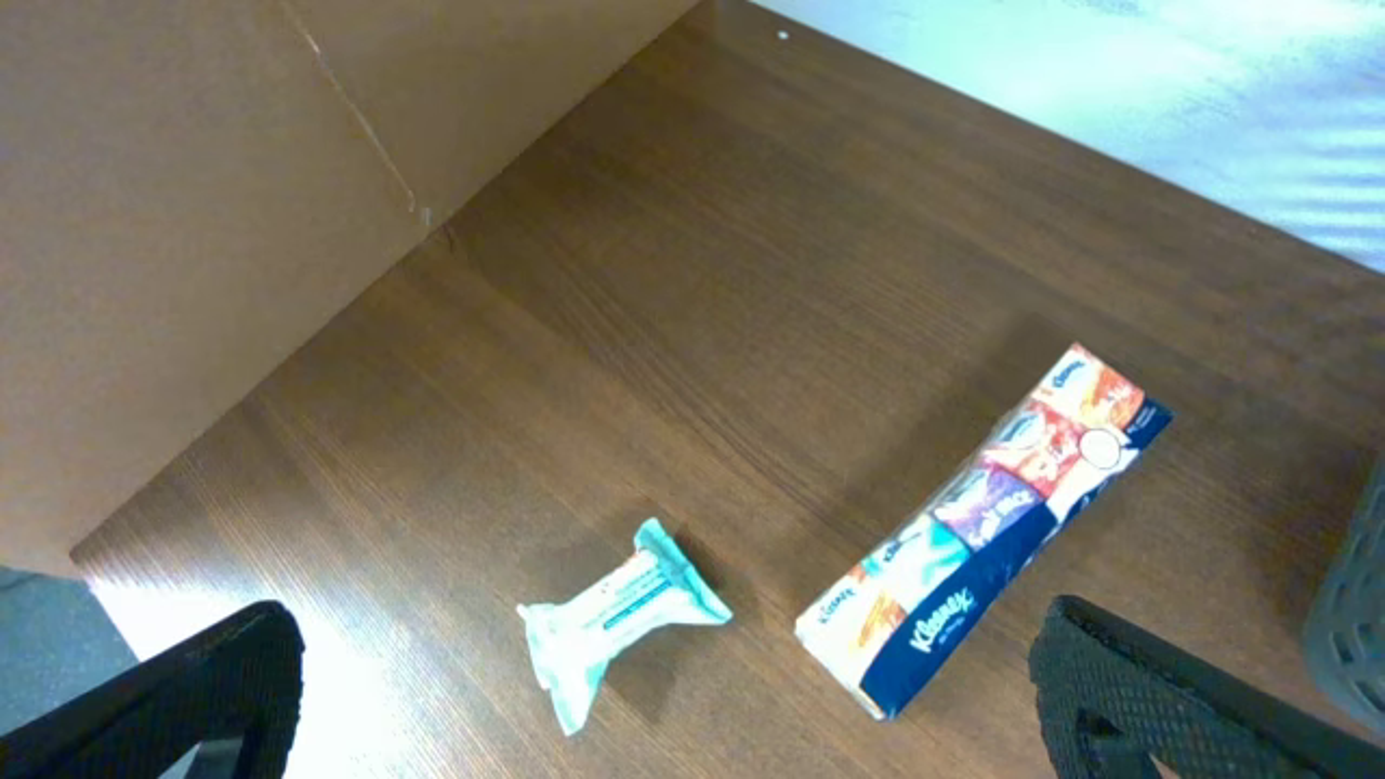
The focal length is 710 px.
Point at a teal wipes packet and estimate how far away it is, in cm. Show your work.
Position in the image: (624, 617)
Edge pixels: (536, 678), (691, 563)
Apparent size = √((691 - 536)² + (678 - 563)²) = 193 px
Real size ≈ 11.8 cm
Depth = focal length × real size / apparent size = 710 × 11.8 / 193 = 43.4 cm
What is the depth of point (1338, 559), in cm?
43.1
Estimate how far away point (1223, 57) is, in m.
0.495
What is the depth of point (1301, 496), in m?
0.461
